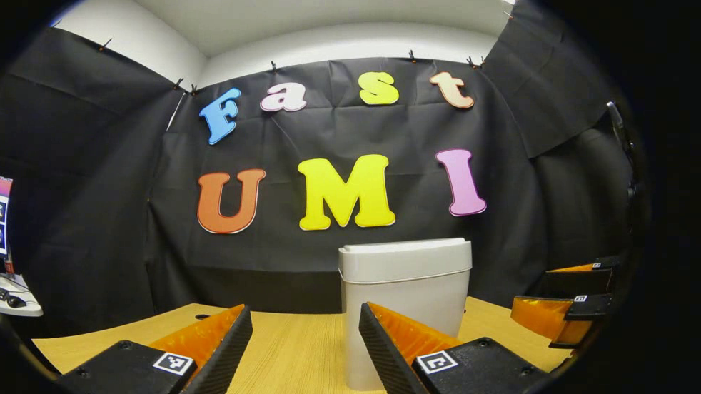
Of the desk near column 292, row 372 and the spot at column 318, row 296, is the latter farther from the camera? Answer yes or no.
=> Yes.
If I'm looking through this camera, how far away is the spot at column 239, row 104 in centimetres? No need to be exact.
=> 95 cm.
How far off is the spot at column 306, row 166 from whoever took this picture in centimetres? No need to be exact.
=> 85 cm.
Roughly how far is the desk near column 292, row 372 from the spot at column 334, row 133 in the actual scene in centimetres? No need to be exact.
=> 90 cm.
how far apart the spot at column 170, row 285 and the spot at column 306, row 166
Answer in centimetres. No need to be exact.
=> 78 cm.
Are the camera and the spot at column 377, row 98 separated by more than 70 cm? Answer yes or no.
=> Yes.
